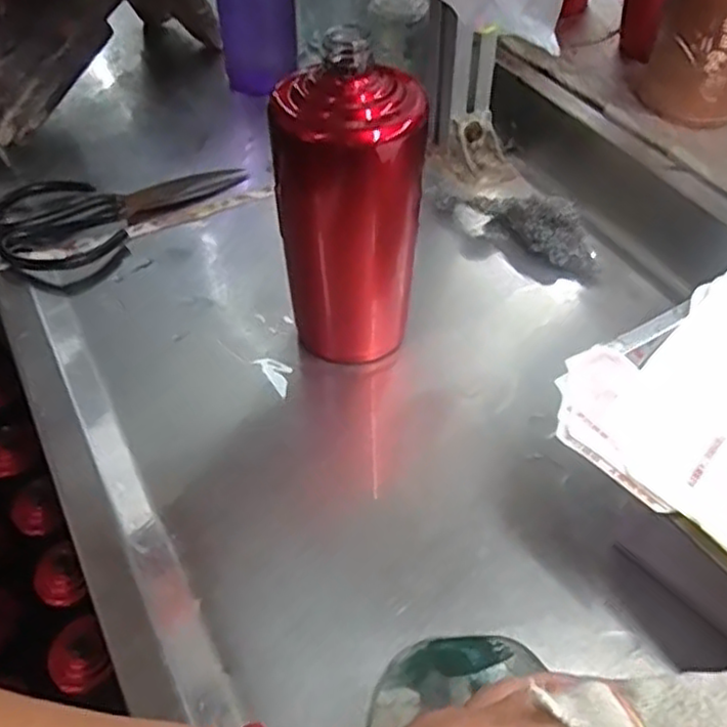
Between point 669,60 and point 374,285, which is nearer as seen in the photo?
point 374,285

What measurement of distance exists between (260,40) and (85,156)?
8.69 inches

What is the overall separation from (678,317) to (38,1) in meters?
0.60

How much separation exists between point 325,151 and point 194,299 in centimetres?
18.7

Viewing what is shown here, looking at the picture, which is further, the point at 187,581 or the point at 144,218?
the point at 144,218

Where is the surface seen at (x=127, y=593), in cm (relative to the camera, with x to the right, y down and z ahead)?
(-11.9, 11.6, 36.6)

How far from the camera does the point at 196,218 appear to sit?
58.8 cm

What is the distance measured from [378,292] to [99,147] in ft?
1.14

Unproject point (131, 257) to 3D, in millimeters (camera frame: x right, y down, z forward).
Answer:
(-179, -82, 558)

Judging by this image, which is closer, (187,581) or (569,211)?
(187,581)

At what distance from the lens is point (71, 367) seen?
0.47m

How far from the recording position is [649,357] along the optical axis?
0.40m

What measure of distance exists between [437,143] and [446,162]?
0.02 meters

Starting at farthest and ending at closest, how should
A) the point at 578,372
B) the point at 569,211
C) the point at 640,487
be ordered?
the point at 569,211 > the point at 578,372 > the point at 640,487

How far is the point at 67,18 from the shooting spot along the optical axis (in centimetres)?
64.4

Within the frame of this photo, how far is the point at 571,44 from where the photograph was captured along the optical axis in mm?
721

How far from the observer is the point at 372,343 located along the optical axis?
0.48 metres

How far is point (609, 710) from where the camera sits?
21.0 centimetres

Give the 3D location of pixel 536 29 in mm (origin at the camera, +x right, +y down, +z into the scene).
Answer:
(95, -184, 399)

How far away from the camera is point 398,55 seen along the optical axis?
68.0 cm

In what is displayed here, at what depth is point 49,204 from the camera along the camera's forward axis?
57.9 centimetres

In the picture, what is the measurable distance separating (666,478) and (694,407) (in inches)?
2.56

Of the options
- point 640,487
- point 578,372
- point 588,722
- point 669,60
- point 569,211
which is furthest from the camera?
point 669,60
